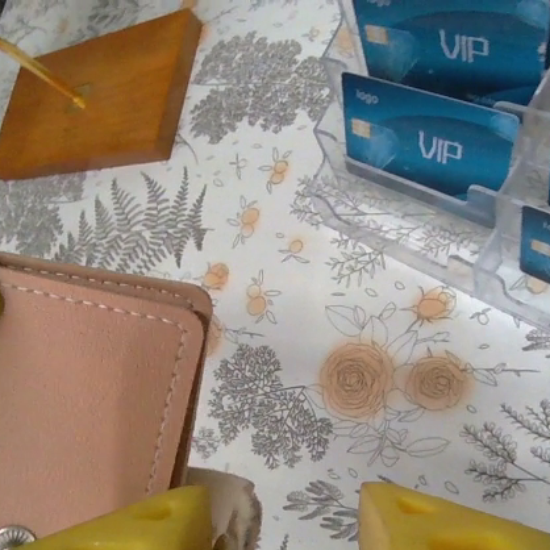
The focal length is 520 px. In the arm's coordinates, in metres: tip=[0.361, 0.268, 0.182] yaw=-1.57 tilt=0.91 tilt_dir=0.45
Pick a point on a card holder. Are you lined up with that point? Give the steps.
Card holder: pixel (59, 424)
Spot straight below the gripper: (462, 503)
Error right in the picture ≈ -0.032 m
Error up in the picture ≈ 0.015 m
Picture right, in the arm's axes = (cos(yaw), sin(yaw)) = (cos(-1.57), sin(-1.57)) = (0.001, -1.000)
Picture up, in the arm's axes = (-sin(yaw), cos(yaw)) = (1.000, 0.001)
Move = error right × picture right + error up × picture up = -0.032 × (0.001, -1.000) + 0.015 × (1.000, 0.001) = (0.015, 0.032) m
New position = tip + move = (0.361, 0.268) + (0.015, 0.032) = (0.376, 0.300) m
Distance to move = √(0.015² + 0.032²) = 0.035 m
Lined up (within 0.02 m)? 0.035 ≥ 0.02, so no
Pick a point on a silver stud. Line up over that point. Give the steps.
Silver stud: pixel (13, 536)
Spot straight below the gripper: (462, 503)
Error right in the picture ≈ -0.040 m
Error up in the picture ≈ -0.003 m
Picture right, in the arm's axes = (cos(yaw), sin(yaw)) = (cos(-1.57), sin(-1.57)) = (0.001, -1.000)
Picture up, in the arm's axes = (-sin(yaw), cos(yaw)) = (1.000, 0.001)
Move = error right × picture right + error up × picture up = -0.040 × (0.001, -1.000) + (-0.003) × (1.000, 0.001) = (-0.003, 0.040) m
New position = tip + move = (0.361, 0.268) + (-0.003, 0.040) = (0.358, 0.308) m
Distance to move = √((-0.003)² + 0.040²) = 0.040 m
Lined up to begin with (within 0.02 m)? 0.040 ≥ 0.02, so no
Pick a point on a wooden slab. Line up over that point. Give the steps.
Wooden slab: pixel (130, 73)
Spot straight below the gripper: (462, 503)
Error right in the picture ≈ -0.202 m
Error up in the picture ≈ 0.323 m
Picture right, in the arm's axes = (cos(yaw), sin(yaw)) = (cos(-1.57), sin(-1.57)) = (0.001, -1.000)
Picture up, in the arm's axes = (-sin(yaw), cos(yaw)) = (1.000, 0.001)
Move = error right × picture right + error up × picture up = -0.202 × (0.001, -1.000) + 0.323 × (1.000, 0.001) = (0.323, 0.202) m
New position = tip + move = (0.361, 0.268) + (0.323, 0.202) = (0.684, 0.470) m
Distance to move = √(0.323² + 0.202²) = 0.381 m
Lined up to begin with (within 0.02 m)? 0.381 ≥ 0.02, so no
